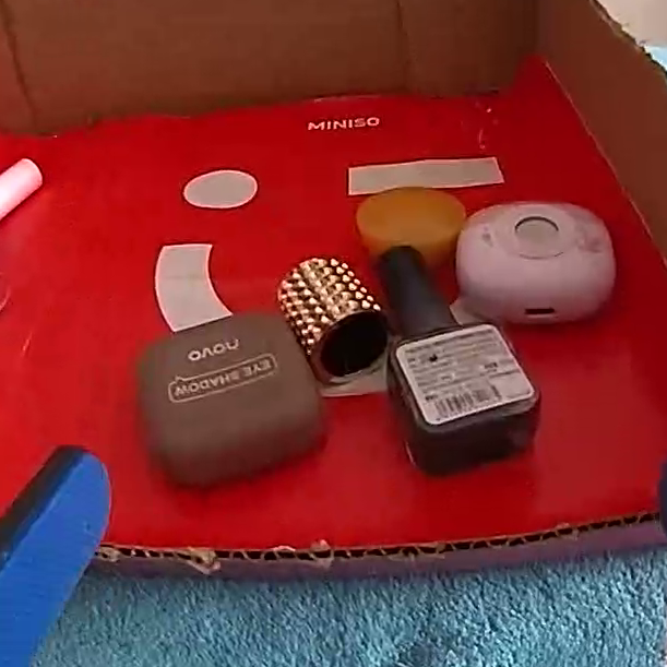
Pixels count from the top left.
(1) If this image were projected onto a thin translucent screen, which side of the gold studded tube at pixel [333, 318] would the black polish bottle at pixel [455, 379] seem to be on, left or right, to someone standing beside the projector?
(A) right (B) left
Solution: (A)
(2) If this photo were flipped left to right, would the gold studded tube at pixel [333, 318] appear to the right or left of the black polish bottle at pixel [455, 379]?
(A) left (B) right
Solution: (B)
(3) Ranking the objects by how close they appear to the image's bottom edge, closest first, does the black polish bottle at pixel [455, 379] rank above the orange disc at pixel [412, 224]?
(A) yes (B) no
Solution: (A)
